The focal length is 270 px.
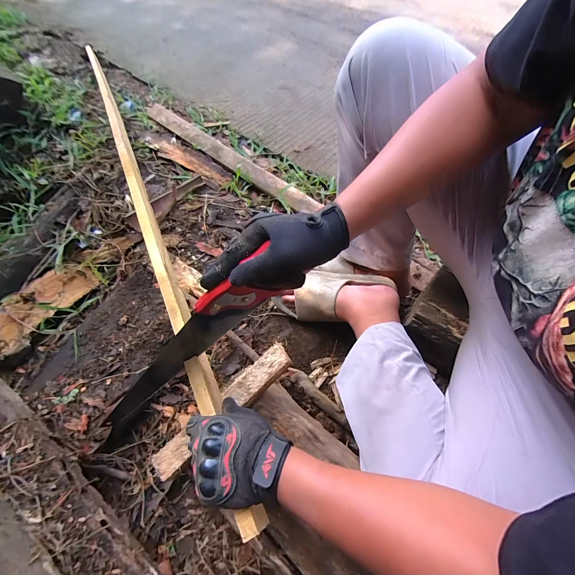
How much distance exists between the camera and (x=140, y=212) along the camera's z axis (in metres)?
0.633

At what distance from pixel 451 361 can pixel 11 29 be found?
2.563 metres

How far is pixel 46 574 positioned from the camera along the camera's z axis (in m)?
0.367

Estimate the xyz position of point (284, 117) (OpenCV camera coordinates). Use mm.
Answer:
(-10, -657, 1058)

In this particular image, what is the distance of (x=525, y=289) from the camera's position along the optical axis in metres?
0.286

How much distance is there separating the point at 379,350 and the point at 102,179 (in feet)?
3.267

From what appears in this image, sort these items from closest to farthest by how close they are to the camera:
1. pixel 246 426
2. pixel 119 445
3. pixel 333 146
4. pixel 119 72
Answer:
pixel 246 426 → pixel 119 445 → pixel 333 146 → pixel 119 72

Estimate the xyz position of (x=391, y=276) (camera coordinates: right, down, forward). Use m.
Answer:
(0.247, -0.026, 0.649)

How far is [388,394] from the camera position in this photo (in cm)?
41.9

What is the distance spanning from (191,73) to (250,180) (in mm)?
742

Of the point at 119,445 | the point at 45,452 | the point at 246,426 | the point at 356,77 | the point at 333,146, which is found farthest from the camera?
the point at 333,146

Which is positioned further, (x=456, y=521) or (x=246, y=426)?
(x=246, y=426)

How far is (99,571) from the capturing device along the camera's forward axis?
40.0 cm

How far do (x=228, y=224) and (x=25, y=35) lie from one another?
1784 millimetres

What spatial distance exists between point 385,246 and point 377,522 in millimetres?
462

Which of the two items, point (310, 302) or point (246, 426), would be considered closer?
point (246, 426)

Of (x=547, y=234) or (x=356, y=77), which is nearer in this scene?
(x=547, y=234)

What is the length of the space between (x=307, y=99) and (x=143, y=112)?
652 millimetres

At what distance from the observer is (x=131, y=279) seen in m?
0.742

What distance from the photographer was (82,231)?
823 millimetres

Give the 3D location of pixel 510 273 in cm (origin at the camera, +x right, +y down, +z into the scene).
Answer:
(25.0, -1.6, 30.7)

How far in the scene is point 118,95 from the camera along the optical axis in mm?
1145

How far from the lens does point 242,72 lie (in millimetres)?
1259
